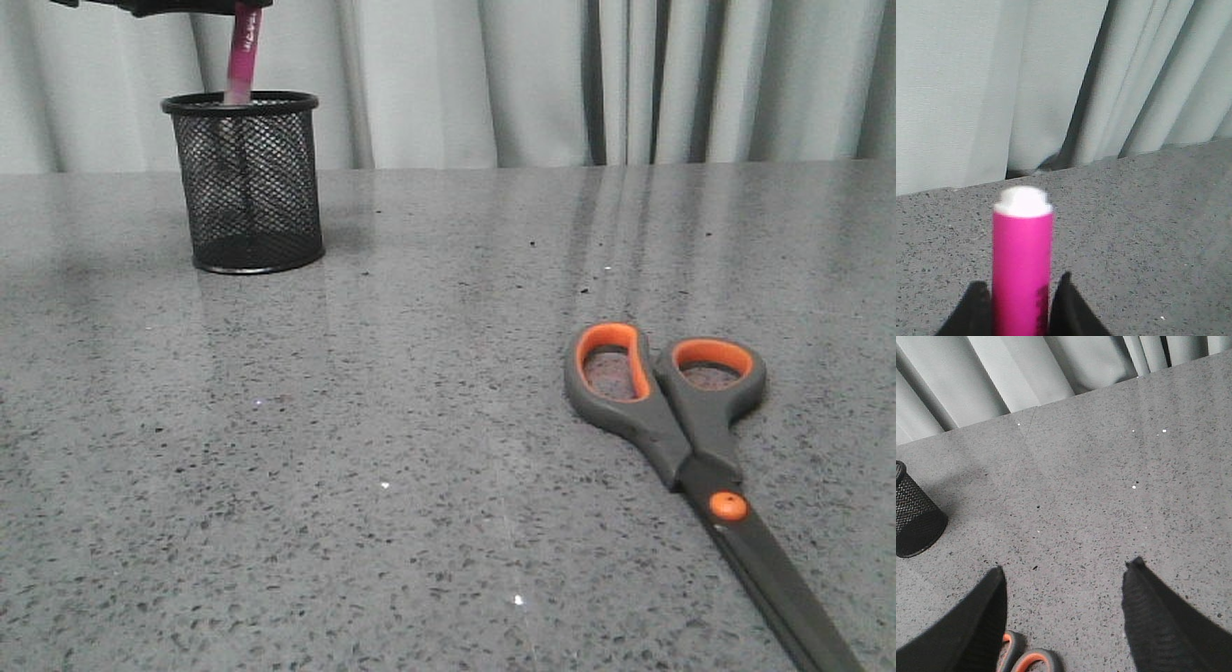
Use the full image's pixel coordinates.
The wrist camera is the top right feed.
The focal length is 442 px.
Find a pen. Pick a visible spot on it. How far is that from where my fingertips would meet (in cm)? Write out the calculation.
Where the fingertips would meet: at (1022, 314), depth ≈ 11.6 cm
Pen: at (1022, 261), depth ≈ 9.5 cm
Forward = object depth - fingertip depth = 9.5 - 11.6 = -2.1 cm
Right of the fingertips ≈ 0.0 cm
Down from the fingertips ≈ -1.7 cm
Total distance = √(forward² + right² + down²) = √((-2.1)² + 0.0² + (-1.7)²) = 2.7 cm
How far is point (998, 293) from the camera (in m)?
0.10
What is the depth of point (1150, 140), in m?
0.54
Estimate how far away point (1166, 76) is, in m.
0.48
